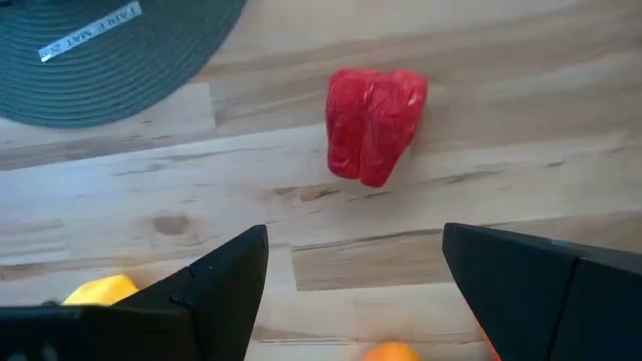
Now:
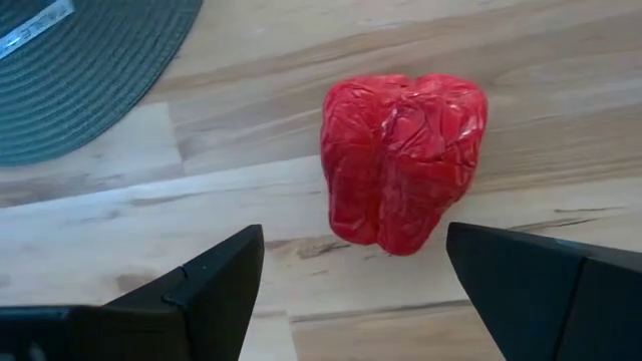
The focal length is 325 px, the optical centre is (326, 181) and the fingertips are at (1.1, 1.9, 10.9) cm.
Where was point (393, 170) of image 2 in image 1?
[370, 123]
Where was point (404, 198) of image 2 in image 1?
[376, 141]
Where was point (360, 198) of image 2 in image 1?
[349, 143]
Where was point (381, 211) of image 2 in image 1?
[362, 152]
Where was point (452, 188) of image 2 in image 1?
[405, 135]
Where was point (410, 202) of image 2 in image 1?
[380, 144]
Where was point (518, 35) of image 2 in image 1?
[452, 48]
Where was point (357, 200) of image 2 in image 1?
[347, 145]
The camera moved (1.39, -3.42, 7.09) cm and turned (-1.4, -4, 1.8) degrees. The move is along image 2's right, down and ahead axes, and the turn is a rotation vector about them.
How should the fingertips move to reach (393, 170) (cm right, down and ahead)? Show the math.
In image 1: (370, 123)
Lens distortion: small
With the camera's turn undone = (370, 123) rotated by (1.4, 4, -1.8) degrees = (392, 112)
Disparity in y = 112 - 170 = -58 px
Pixels from centre = 112 - 181 = -69 px
Depth = (focal length × move down - pixels from centre × move ahead) / disparity = (325 × (-3.42) - (-69) × 7.09) / (-58) = (-1111.5 - (-489.21)) / (-58) = -622.29 / (-58) = 10.7 cm
Right of the camera = (x - centre x) × depth / focal length = (393 - 326) × 10.7 / 325 = 2.2 cm
Down from the camera = (y - centre y) × depth / focal length = (170 - 181) × 10.7 / 325 = -0.4 cm
Offset = (right, down, depth) - fingertips = (2.2, -0.4, 10.7) - (1.1, 1.9, 10.9) = (1.1, -2.3, -0.2) cm
Would closing now pinch that exact spot? no
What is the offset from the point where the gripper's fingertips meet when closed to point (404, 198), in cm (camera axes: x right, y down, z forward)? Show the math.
In image 1: (376, 141)
Lens distortion: small
With the camera's turn undone = (376, 141) rotated by (1.4, 4, -1.8) degrees = (398, 130)
Disparity in y = 130 - 198 = -68 px
Pixels from centre = 130 - 181 = -51 px
Depth = (focal length × move down - pixels from centre × move ahead) / disparity = (325 × (-3.42) - (-51) × 7.09) / (-68) = (-1111.5 - (-361.59)) / (-68) = -749.91 / (-68) = 11.0 cm
Right of the camera = (x - centre x) × depth / focal length = (404 - 326) × 11.0 / 325 = 2.6 cm
Down from the camera = (y - centre y) × depth / focal length = (198 - 181) × 11.0 / 325 = 0.6 cm
Offset = (right, down, depth) - fingertips = (2.6, 0.6, 11.0) - (1.1, 1.9, 10.9) = (1.5, -1.3, 0.1) cm
Would closing now pinch that exact spot? maybe
